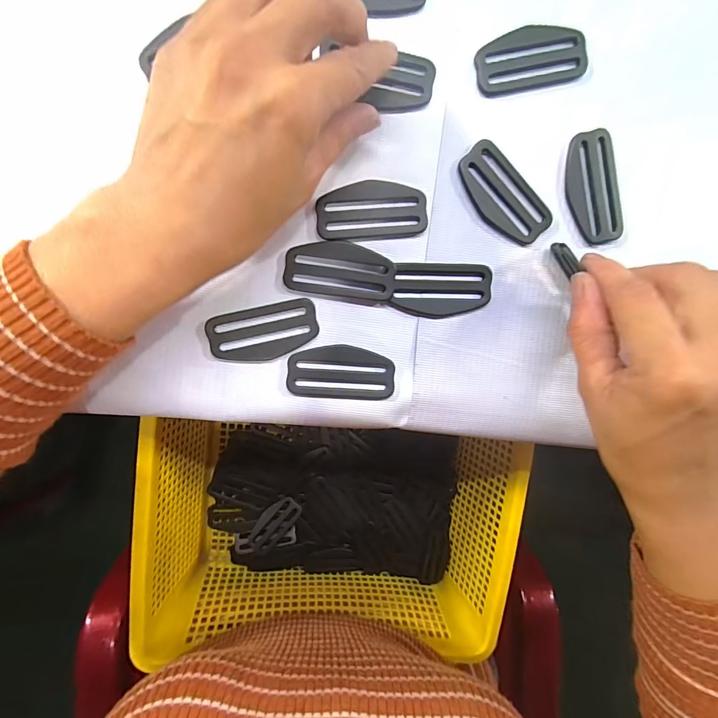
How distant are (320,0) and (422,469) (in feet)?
1.20

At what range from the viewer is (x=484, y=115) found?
8.08 inches

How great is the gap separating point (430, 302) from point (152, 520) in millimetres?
259

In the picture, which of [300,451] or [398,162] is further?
[300,451]

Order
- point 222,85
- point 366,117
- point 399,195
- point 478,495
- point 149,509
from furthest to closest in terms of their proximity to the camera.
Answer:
point 478,495 > point 149,509 > point 399,195 > point 366,117 > point 222,85

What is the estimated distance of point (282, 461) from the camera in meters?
0.39

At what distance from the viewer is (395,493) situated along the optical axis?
1.297 feet

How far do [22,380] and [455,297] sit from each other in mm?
201

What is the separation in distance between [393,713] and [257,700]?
62 mm

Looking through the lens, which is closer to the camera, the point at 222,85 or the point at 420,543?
the point at 222,85

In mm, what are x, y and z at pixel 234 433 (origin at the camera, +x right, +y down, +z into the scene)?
(-123, 74, 382)

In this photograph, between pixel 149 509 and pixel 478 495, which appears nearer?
pixel 149 509

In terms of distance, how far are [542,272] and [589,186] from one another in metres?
0.05

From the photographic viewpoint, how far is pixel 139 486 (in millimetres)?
277

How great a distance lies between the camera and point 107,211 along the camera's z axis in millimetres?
143

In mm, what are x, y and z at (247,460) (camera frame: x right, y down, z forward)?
(-111, 101, 385)

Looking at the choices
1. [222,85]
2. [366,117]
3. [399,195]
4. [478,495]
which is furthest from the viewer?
[478,495]

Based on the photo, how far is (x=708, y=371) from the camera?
14.3 centimetres

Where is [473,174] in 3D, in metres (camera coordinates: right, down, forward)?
(0.061, -0.099, 0.208)

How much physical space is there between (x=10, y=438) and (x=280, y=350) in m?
0.12

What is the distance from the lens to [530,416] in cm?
23.0

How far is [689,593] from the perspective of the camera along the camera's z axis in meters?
0.19

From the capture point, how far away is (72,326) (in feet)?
0.47
